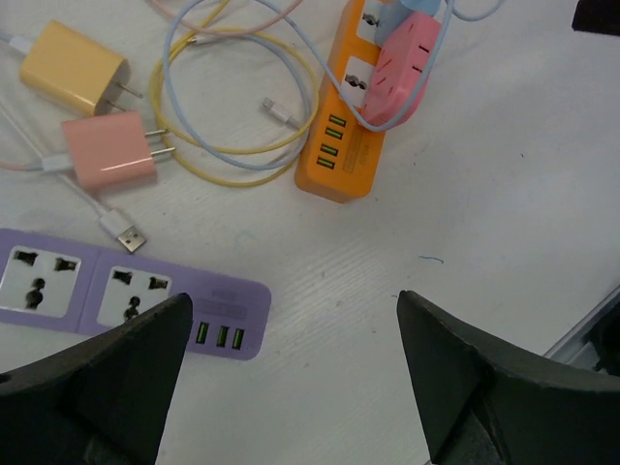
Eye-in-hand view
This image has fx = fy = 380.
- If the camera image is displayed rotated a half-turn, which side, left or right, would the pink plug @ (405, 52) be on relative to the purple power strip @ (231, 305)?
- left
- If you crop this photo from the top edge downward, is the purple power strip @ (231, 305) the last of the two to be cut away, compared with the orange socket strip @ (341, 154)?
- yes
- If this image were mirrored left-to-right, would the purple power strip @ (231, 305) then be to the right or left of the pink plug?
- right
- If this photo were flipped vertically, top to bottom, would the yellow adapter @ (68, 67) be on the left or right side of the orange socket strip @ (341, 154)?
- left
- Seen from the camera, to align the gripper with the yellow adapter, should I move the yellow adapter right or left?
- right
